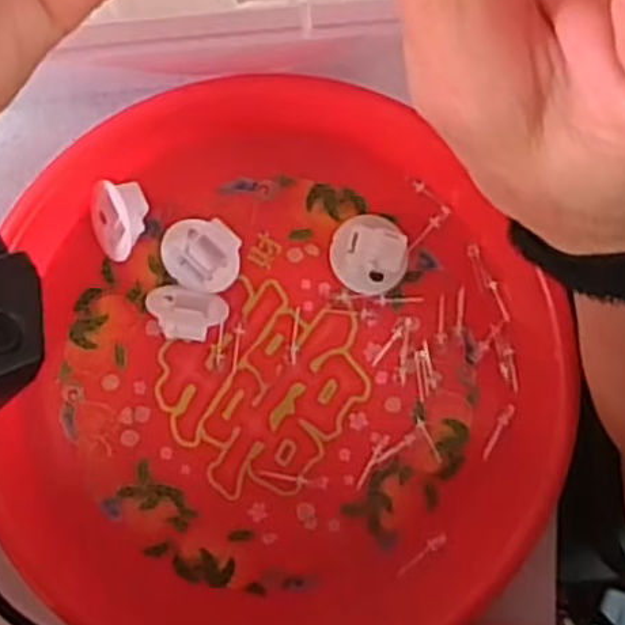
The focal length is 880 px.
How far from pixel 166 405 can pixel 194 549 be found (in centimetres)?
6.2

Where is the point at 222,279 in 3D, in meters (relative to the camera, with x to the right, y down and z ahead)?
(-0.037, -0.014, 0.362)

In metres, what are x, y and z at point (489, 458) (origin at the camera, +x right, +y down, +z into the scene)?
(0.074, 0.061, 0.387)

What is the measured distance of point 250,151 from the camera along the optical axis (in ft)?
1.207

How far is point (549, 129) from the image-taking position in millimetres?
152

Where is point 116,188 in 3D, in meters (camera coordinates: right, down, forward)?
(-0.078, -0.049, 0.343)

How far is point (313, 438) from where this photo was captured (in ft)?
1.250

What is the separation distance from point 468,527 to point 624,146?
26.8 cm

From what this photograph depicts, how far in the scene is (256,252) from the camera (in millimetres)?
374

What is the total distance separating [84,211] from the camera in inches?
14.26

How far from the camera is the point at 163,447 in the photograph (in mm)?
375

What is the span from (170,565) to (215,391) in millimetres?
76

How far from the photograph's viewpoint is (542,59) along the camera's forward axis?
146 mm

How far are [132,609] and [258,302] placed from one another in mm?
137

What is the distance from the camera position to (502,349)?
1.264 feet

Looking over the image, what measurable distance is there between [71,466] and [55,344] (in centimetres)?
5.2

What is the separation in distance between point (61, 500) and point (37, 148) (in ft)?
0.490

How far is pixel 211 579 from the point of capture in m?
0.381
